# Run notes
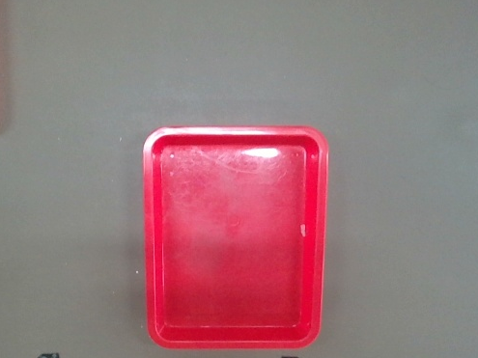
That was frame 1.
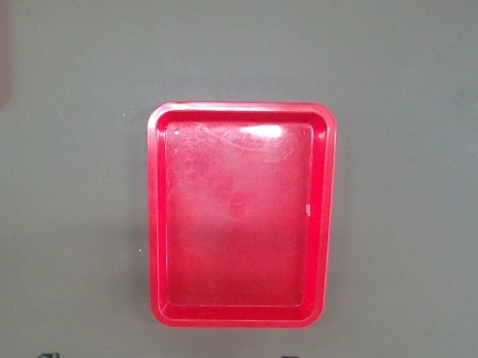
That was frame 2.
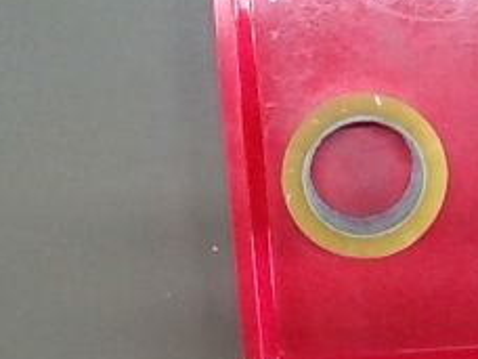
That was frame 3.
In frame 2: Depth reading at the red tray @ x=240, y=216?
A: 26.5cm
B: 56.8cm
B: 56.8cm
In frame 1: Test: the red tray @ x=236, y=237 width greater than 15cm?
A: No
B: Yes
B: Yes
